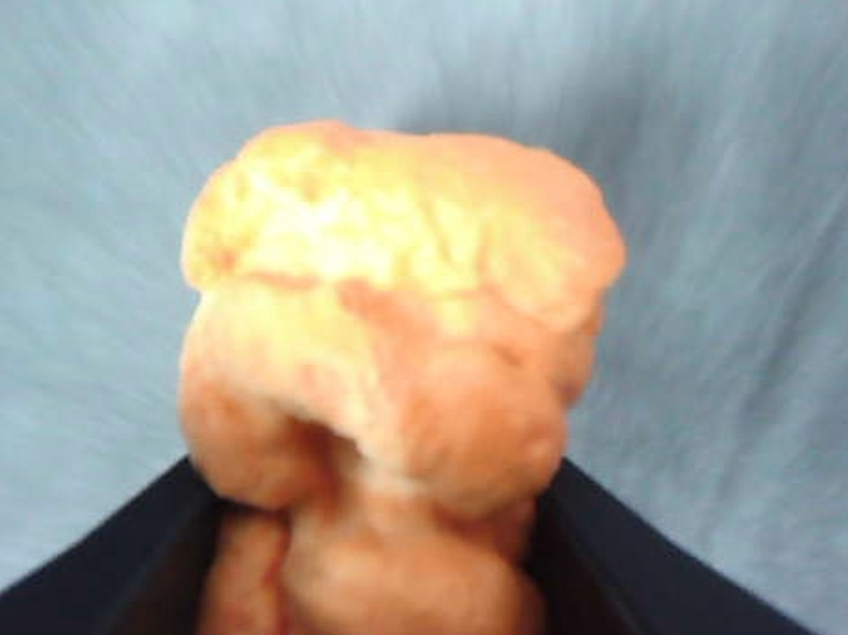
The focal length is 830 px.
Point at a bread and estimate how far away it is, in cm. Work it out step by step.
Position in the image: (391, 341)
Opposite edges: (179, 404), (566, 412)
Apparent size = sqrt((566 - 179)^2 + (412 - 404)^2) = 387 px
Real size ≈ 4.1 cm
Depth = focal length * real size / apparent size = 830 * 4.1 / 387 = 8.8 cm
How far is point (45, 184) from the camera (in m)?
0.18
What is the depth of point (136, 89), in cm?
18.1
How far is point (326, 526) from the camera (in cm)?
8.4
